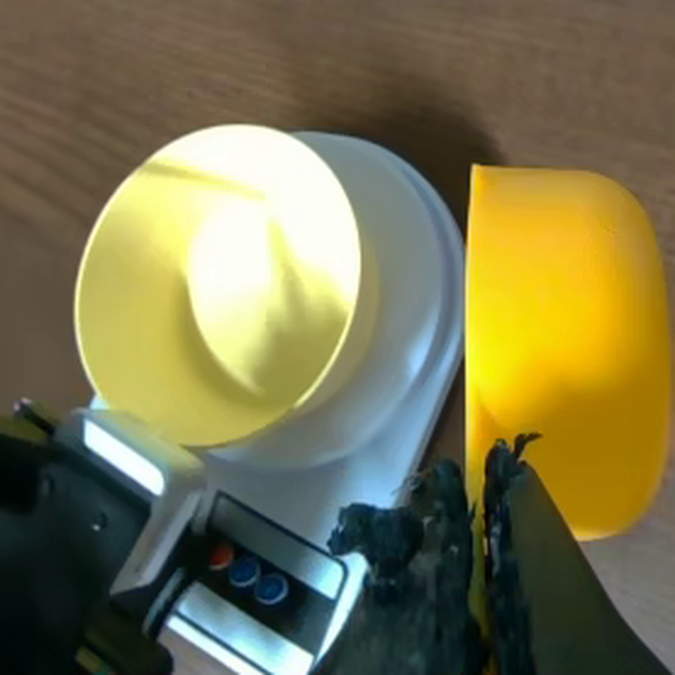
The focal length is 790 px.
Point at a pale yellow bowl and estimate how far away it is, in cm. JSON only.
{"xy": [225, 276], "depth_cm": 33.2}
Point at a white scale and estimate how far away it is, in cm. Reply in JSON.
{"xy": [339, 459], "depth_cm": 31.9}
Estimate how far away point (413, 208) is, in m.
0.321
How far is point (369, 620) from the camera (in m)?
0.066
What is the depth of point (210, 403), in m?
0.309
